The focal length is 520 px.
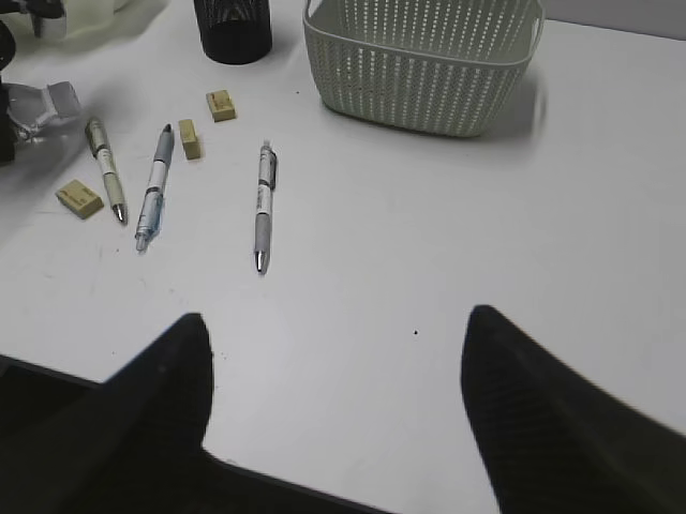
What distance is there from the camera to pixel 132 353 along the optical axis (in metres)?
0.36

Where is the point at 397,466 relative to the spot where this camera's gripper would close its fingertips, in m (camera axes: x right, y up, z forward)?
(0.032, -0.112, 0.195)

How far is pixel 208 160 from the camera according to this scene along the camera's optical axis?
47.8 cm

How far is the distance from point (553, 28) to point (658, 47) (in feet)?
0.39

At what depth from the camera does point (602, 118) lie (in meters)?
0.53

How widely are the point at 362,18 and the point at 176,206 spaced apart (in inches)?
11.52

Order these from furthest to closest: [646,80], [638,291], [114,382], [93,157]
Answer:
[646,80], [93,157], [638,291], [114,382]

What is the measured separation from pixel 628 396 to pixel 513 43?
0.35 m

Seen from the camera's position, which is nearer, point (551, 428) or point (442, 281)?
point (551, 428)

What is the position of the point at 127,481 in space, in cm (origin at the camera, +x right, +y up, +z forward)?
(-3.1, -3.4, 7.5)

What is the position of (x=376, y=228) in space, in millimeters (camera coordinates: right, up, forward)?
(26, 7, 430)

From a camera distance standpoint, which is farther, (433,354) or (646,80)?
(646,80)

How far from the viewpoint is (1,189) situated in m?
0.45

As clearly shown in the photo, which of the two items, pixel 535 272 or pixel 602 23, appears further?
pixel 602 23

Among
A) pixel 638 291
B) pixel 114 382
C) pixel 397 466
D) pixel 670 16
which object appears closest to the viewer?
pixel 114 382

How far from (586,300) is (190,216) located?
0.32 meters

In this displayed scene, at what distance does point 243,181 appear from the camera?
0.46 m

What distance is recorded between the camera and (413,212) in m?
0.44

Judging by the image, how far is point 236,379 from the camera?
1.142 feet

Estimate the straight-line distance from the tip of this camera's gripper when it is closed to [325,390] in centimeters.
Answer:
23.6

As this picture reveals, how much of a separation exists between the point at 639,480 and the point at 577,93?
0.56 metres

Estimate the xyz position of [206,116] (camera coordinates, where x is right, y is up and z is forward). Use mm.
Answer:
(-136, 118, 517)

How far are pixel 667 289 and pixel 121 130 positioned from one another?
1.591ft

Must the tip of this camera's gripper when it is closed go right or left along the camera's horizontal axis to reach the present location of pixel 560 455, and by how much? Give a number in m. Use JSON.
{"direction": "right", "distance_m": 0.032}

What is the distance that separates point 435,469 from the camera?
31.5 cm

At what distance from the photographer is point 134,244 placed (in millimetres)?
416

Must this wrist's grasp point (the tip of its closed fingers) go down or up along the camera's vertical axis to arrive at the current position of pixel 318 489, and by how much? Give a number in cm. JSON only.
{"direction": "down", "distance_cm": 12.2}
